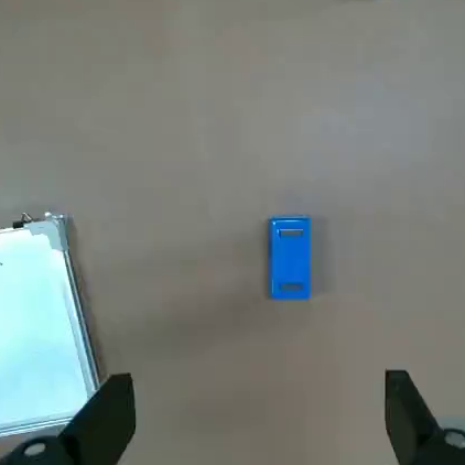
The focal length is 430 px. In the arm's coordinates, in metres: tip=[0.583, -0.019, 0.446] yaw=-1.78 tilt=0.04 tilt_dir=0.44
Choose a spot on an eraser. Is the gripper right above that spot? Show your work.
Eraser: at (288, 257)
Where the gripper would land: (289, 240)
Error right in the image ≈ -0.002 m
Error up in the image ≈ -0.022 m
Image right, in the arm's axes = (cos(yaw), sin(yaw)) = (cos(-1.78), sin(-1.78)) = (-0.208, -0.978)
Image up, in the arm's axes = (-sin(yaw), cos(yaw)) = (0.978, -0.208)
Move = error right · image right + error up · image up = -0.002 · (-0.208, -0.978) + (-0.022) · (0.978, -0.208) = (-0.021, 0.007) m
New position = tip + move = (0.583, -0.019) + (-0.021, 0.007) = (0.562, -0.012) m
Length of the move = √((-0.021)² + 0.007²) = 0.022 m
Lined up (within 0.02 m)? 0.022 ≥ 0.02, so no
